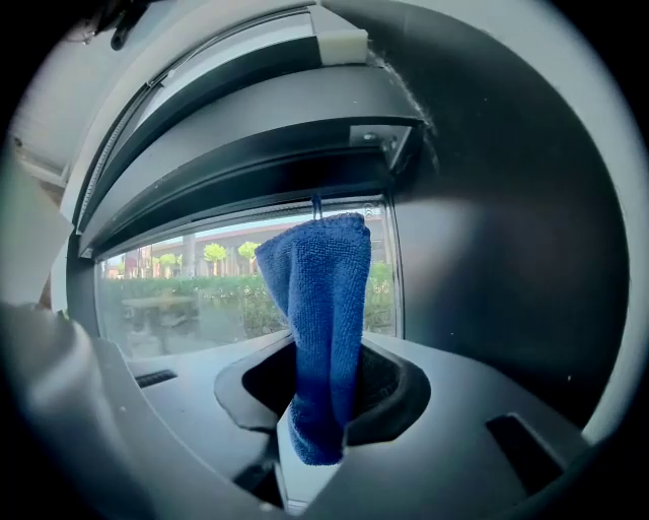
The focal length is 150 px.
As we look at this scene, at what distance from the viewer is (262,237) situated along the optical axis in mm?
158

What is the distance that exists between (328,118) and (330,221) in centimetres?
5.3

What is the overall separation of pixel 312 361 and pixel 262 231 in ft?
0.439

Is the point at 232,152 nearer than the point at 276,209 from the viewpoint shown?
Yes

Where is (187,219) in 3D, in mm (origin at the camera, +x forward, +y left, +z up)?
(132, 151, 40)

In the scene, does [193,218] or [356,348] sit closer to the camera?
[356,348]

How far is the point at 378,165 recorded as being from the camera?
99 mm

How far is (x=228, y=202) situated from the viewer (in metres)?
0.121

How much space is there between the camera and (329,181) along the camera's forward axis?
10.8cm

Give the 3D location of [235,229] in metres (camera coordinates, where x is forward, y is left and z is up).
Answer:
(0.159, 0.102, 0.031)

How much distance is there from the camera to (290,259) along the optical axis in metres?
0.091

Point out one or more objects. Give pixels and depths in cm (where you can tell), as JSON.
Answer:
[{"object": "glass", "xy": [182, 285]}, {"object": "cloth", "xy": [319, 295], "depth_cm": 7.9}]

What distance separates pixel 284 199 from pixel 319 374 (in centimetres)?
12.7

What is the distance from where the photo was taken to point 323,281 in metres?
0.079

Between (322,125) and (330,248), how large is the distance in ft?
0.209

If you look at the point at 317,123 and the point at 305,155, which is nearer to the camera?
the point at 317,123

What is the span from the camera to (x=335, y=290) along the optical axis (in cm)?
7.7

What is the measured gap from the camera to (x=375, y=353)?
0.065 m
